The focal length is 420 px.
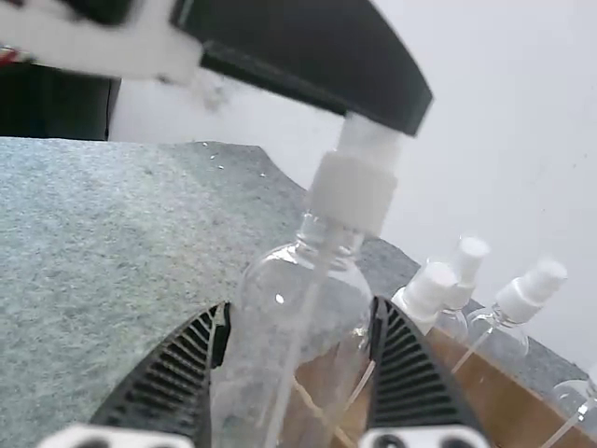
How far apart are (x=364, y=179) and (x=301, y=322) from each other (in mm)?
44

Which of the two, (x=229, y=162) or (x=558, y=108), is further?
(x=229, y=162)

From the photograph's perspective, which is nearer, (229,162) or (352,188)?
(352,188)

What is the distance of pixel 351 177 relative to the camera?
107mm

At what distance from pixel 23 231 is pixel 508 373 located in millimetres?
427

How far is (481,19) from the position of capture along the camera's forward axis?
1.594ft

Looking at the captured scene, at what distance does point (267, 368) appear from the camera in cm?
12.5

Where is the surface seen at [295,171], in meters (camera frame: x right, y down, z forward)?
(-0.022, -0.093, 0.731)

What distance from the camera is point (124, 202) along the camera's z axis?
1.632 feet

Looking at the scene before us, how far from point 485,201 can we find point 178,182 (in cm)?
40.4

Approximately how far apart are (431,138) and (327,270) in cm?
46.6

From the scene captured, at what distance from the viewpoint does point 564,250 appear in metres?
0.440

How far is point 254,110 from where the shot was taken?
2.622 ft

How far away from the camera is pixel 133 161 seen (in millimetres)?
613

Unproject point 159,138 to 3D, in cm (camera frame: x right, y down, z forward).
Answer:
(-38.5, -22.3, 109.2)

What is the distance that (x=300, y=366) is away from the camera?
124 mm

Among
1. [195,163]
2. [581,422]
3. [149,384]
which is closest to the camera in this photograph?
[149,384]

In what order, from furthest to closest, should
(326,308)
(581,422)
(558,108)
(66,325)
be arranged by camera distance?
(558,108) → (66,325) → (581,422) → (326,308)

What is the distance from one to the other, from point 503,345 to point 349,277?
0.209 metres

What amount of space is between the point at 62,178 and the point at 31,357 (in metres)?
0.291

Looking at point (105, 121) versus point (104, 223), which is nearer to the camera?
point (104, 223)

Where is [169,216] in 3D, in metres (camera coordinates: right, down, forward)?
(-0.163, -0.010, 0.498)

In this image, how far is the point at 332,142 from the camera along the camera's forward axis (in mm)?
667
